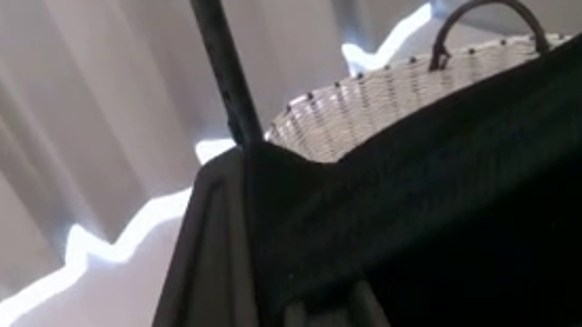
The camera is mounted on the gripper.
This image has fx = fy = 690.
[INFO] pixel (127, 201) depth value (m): 1.43
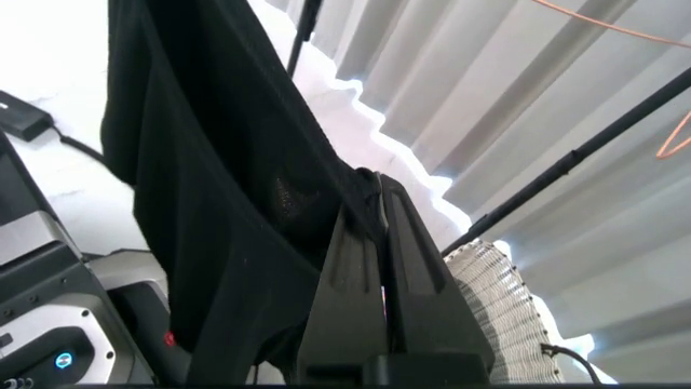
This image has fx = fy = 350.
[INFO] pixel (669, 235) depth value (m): 0.95
